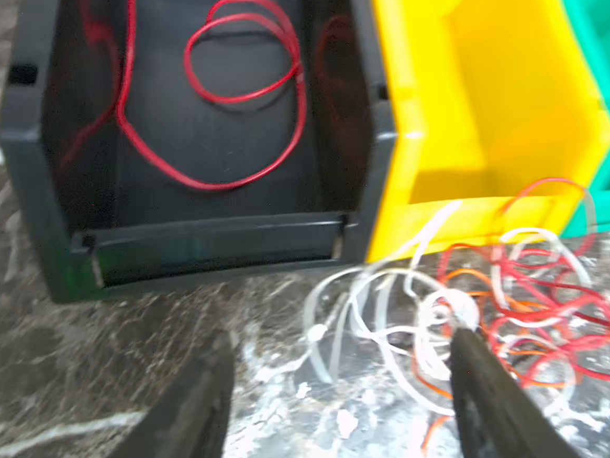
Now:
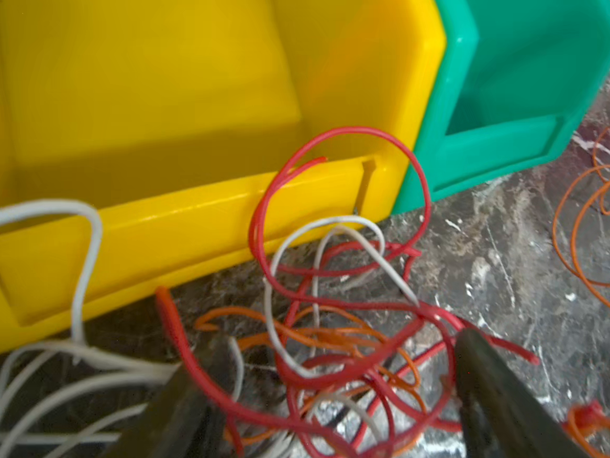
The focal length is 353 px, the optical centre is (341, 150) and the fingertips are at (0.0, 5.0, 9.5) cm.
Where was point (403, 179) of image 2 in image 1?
[571, 215]
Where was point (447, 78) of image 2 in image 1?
out of view
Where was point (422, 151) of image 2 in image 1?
[588, 198]
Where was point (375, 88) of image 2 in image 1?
[557, 157]
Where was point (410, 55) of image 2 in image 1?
[591, 142]
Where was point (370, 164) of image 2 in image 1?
[553, 201]
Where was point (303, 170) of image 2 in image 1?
[518, 199]
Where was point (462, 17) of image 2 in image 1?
out of view
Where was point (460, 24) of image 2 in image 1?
out of view
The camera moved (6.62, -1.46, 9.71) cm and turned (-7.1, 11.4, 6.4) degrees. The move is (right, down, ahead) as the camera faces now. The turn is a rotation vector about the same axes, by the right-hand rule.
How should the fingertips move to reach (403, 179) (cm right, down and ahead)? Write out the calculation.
In image 1: (571, 215)
Lens distortion: small
With the camera's turn undone = (571, 215) rotated by (7.1, -11.4, -6.4) degrees = (482, 147)
Disparity in x = 482 - 403 = 79 px
Pixels from centre = 482 - 341 = 141 px
Depth = (focal length * move right - pixels from centre * move ahead) / disparity = (353 * 6.62 - 141 * 9.71) / 79 = (2336.86 - 1369.11) / 79 = 967.75 / 79 = 12.2 cm
Right of the camera = (x - centre x) * depth / focal length = (403 - 341) * 12.2 / 353 = 2.1 cm
Down from the camera = (y - centre y) * depth / focal length = (179 - 150) * 12.2 / 353 = 1.0 cm
From the fingertips = (right, down, depth) - fingertips = (2.1, 1.0, 12.2) - (0.0, 5.0, 9.5) = (2.1, -4.0, 2.7) cm
Between the fingers? no
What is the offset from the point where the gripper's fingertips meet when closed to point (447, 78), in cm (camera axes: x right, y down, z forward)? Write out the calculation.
In image 1: out of view, so can't triangulate
Depth ~ 10.5 cm
Right of the camera = (x - centre x) * depth / focal length = (447 - 341) * 10.5 / 353 = 3.2 cm
Down from the camera = (y - centre y) * depth / focal length = (78 - 150) * 10.5 / 353 = -2.1 cm
From the fingertips = (right, down, depth) - fingertips = (3.2, -2.1, 10.5) - (0.0, 5.0, 9.5) = (3.2, -7.1, 1.0) cm
Between the fingers? no
